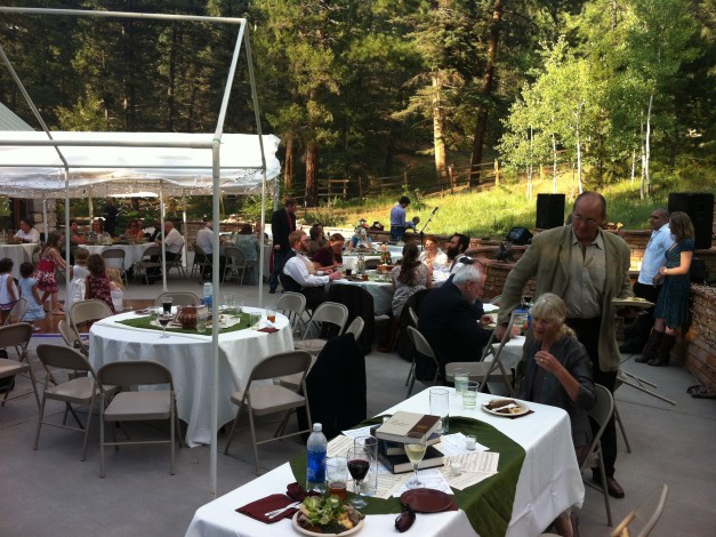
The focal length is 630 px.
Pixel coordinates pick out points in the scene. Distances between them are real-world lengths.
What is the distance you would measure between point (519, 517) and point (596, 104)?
23457 millimetres

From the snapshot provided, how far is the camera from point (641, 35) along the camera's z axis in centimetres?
2162

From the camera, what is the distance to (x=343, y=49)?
1113 inches

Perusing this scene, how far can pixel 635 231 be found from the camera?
14.2 meters

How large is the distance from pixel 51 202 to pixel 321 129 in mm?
11679

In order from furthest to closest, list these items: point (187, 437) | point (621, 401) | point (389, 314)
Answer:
point (389, 314), point (621, 401), point (187, 437)

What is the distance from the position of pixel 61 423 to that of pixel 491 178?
26809mm

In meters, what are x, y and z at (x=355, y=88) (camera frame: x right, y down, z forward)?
(-0.11, -8.86, 31.27)

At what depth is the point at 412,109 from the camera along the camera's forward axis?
1137 inches

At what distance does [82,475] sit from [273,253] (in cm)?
768

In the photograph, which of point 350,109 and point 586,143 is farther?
point 350,109

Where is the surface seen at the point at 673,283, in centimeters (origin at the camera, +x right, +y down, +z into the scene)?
(351, 17, 707)

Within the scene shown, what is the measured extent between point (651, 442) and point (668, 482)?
76 cm

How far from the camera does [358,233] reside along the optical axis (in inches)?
497

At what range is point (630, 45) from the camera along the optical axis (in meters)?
22.3

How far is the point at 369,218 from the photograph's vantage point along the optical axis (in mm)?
26657

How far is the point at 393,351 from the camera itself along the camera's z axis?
814 cm

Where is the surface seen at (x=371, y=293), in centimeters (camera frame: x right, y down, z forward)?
(18, 31, 815)

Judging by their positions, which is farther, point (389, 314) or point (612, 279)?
point (389, 314)

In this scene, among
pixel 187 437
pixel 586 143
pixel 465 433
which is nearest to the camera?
pixel 465 433

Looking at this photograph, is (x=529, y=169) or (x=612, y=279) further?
(x=529, y=169)

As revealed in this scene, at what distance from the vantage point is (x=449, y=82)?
93.0 feet

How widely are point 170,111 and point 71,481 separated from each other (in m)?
31.4
